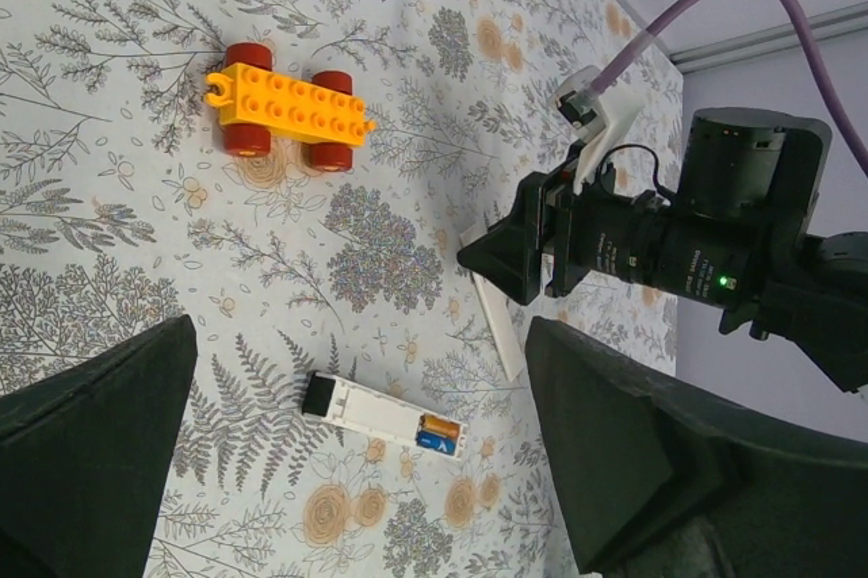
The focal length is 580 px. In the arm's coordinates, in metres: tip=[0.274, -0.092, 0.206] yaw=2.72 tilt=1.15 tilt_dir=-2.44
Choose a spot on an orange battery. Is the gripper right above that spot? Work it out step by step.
Orange battery: pixel (438, 425)
Going straight down, the gripper lands at: (94, 322)
Offset right in the picture ≈ 0.241 m
Offset up in the picture ≈ -0.077 m
Picture right, in the arm's axes = (cos(yaw), sin(yaw)) = (cos(2.72), sin(2.72)) = (-0.912, 0.409)
Picture up, in the arm's axes = (-sin(yaw), cos(yaw)) = (-0.409, -0.912)
Move = offset right × picture right + offset up × picture up = 0.241 × (-0.912, 0.409) + (-0.077) × (-0.409, -0.912) = (-0.188, 0.169) m
Goal = tip + move = (0.274, -0.092) + (-0.188, 0.169) = (0.086, 0.077) m
Length of the move = √((-0.188)² + 0.169²) = 0.253 m
Lined up (within 0.02 m)? 0.253 ≥ 0.02, so no
